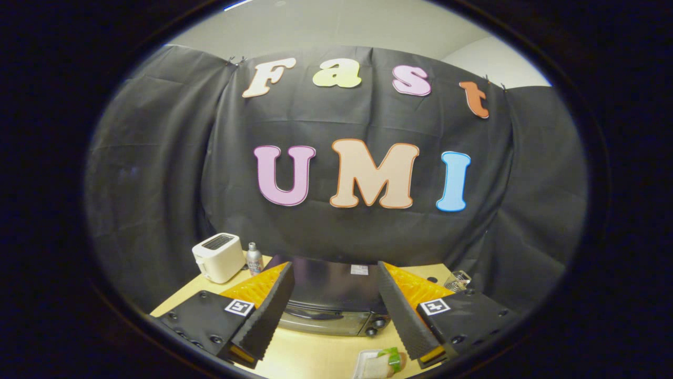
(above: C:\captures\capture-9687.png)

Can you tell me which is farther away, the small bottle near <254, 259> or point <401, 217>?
Point <401, 217>.
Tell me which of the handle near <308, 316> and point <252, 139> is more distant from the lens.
Point <252, 139>.
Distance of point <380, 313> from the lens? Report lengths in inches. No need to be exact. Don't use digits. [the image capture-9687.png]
Eleven inches.
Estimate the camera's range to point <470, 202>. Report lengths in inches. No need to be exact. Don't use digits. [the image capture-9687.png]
Twenty-six inches.
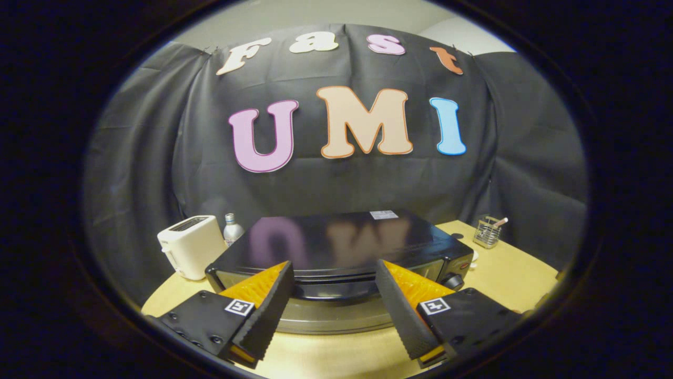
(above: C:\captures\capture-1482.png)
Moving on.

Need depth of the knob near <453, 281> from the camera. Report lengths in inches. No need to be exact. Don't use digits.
Six inches.
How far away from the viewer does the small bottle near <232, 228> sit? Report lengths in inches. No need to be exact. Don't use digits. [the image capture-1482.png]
Fifteen inches.
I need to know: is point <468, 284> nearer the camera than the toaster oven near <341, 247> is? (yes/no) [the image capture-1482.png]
No.
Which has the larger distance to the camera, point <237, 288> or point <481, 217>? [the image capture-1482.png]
Point <481, 217>.
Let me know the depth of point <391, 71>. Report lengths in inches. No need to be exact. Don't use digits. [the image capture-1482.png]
Twenty-one inches.
